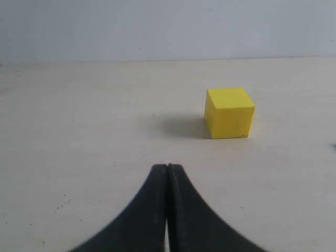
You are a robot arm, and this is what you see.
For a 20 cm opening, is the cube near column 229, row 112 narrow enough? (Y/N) Y
